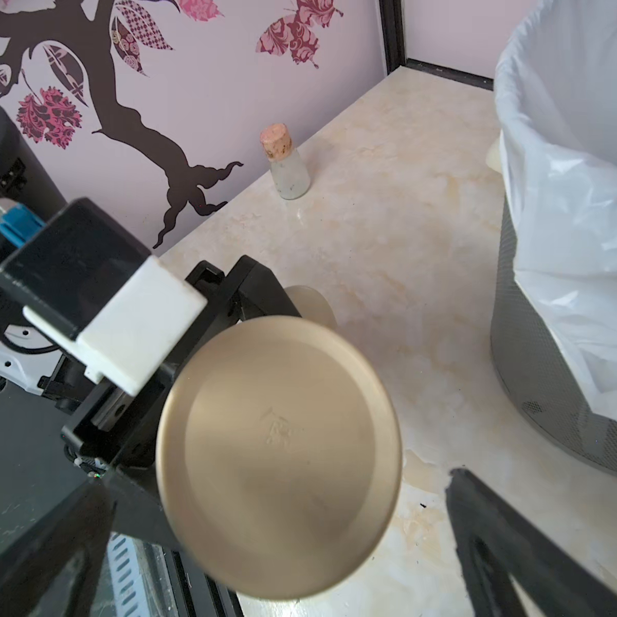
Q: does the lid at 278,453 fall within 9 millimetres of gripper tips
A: No.
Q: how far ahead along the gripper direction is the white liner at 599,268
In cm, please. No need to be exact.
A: 6 centimetres.
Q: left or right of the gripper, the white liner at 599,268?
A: Right.
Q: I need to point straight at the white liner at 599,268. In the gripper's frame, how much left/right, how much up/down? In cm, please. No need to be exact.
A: 12 centimetres to the right / 4 centimetres up.
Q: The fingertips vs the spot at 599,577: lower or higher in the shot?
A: Higher.
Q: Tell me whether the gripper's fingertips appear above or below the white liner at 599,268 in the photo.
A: Below.
